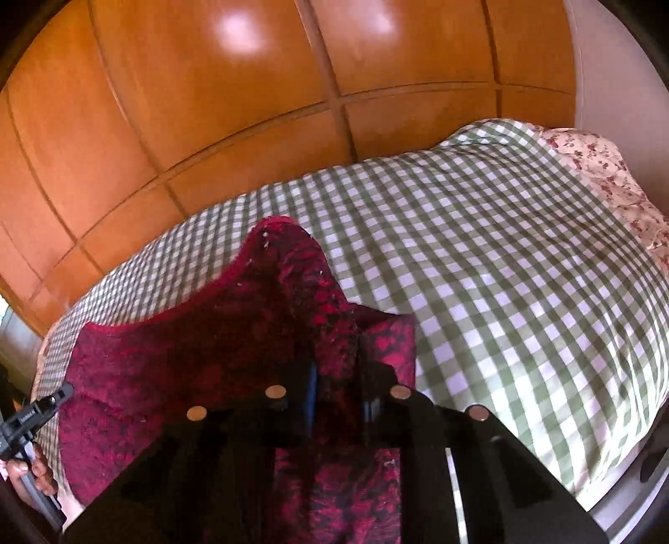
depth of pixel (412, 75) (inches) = 15.8
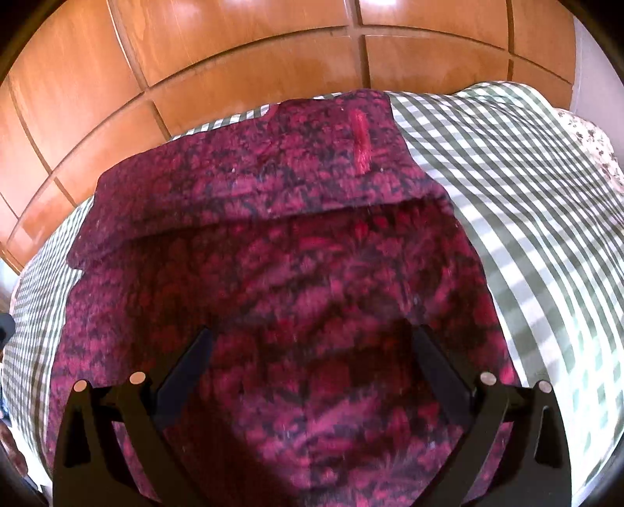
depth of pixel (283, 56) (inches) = 12.1
